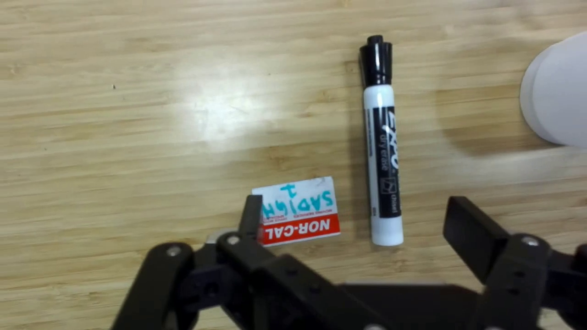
The real-world width of the black marker is close to 1.7 cm.
A string stretched from the red-and-white label at (300, 212) to the table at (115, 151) would measure 11.5 cm.
Seen from the camera, the white mug lies at a depth of 17.8 cm.
Measured point to point, the black marker at (383, 146) and the white mug at (561, 92) are 9.6 cm apart.
The depth of the black marker is 19.0 cm.
